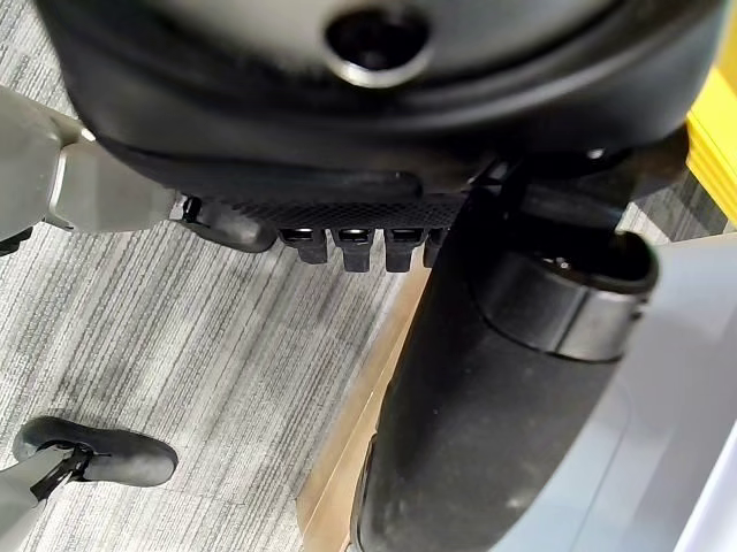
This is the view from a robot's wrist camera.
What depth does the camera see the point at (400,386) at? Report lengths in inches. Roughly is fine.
Roughly 3 in.
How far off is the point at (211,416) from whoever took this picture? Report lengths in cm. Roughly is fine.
Roughly 53 cm.
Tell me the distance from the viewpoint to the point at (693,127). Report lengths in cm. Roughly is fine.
Roughly 48 cm.
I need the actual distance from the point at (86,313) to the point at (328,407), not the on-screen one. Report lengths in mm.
Roughly 369 mm.
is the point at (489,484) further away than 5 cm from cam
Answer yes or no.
Yes.
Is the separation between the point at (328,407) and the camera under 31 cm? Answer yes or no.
No.
